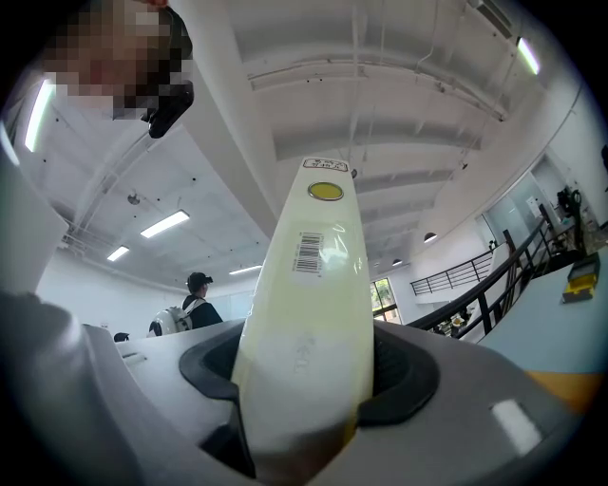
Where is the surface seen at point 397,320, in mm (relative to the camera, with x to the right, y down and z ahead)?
(4672, 3723, 5998)

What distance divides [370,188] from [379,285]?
5.450 metres

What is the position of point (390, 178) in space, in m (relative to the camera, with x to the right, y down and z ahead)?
(2.277, -1.764, 3.248)

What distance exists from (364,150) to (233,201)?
9.161ft

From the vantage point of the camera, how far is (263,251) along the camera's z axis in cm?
519.0

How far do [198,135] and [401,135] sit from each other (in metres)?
3.211

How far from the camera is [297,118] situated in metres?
1.646

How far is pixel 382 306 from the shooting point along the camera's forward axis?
6406 millimetres

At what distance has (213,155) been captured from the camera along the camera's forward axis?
2.258 ft

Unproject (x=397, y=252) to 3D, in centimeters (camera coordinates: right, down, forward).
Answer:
(474.8, 30.5, 657.6)

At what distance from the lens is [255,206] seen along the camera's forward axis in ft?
3.925

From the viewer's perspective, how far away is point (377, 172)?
9.862 ft

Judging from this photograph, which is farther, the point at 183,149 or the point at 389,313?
the point at 389,313

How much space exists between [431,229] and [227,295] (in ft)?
28.775

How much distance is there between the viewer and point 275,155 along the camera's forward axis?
2.014m

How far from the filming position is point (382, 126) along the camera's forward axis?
188.0 cm

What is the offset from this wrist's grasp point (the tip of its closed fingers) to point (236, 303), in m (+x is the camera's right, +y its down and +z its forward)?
(-2.678, 2.212, 5.064)

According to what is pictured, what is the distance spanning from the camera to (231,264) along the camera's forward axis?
548.9 centimetres

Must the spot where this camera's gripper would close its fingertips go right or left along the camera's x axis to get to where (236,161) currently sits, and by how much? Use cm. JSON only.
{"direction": "left", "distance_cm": 42.0}

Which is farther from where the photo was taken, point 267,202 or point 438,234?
point 438,234

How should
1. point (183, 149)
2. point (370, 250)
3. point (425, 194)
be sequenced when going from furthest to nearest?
1. point (370, 250)
2. point (425, 194)
3. point (183, 149)

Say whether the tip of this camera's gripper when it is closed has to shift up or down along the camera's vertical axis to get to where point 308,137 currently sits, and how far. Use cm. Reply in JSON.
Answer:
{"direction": "up", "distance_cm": 177.3}

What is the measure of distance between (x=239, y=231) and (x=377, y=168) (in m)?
3.892

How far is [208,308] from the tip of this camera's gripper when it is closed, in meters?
1.250

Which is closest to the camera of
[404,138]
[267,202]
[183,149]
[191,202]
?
[267,202]

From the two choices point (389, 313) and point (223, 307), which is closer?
point (223, 307)

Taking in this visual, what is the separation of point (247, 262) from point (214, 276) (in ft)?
5.627
